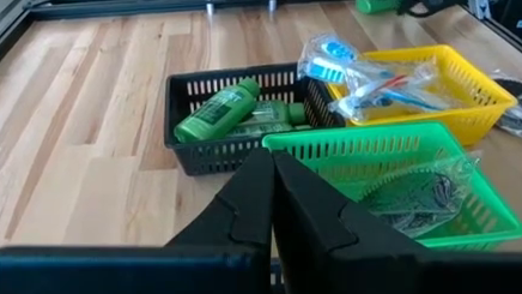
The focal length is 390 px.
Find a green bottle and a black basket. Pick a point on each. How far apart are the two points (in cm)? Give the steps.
Green bottle: at (230, 103), depth ≈ 36.7 cm
Black basket: at (217, 156), depth ≈ 35.1 cm
Difference in the image plane ≈ 4.9 cm
Depth difference = 36.7 − 35.1 = 1.6 cm
Straight-line distance = √(difference in the image plane² + depth difference²) = √(4.9² + 1.6²) = 5.2 cm
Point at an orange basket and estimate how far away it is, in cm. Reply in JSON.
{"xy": [469, 120], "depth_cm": 35.1}
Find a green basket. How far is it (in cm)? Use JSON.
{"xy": [350, 155], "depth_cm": 33.5}
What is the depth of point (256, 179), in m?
0.085
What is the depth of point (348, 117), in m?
0.319
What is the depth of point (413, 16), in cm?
60.0
